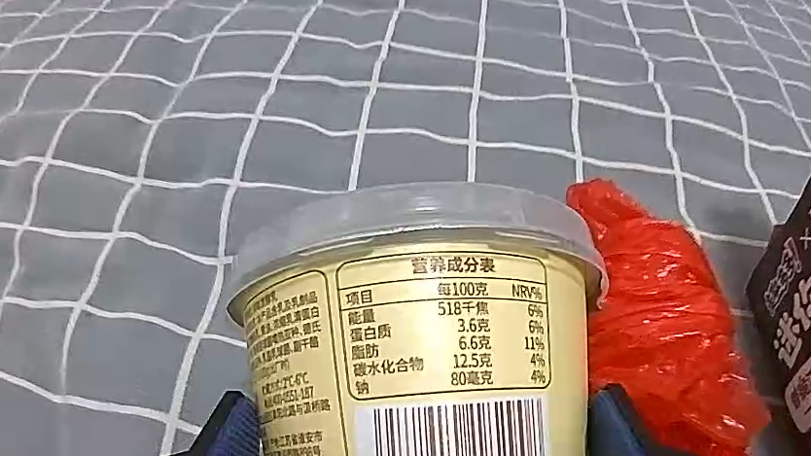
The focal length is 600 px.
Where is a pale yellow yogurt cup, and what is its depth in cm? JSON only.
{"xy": [426, 388], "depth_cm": 9.5}
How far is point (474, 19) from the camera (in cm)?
33.1
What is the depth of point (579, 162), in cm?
26.3
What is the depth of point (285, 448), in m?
0.103
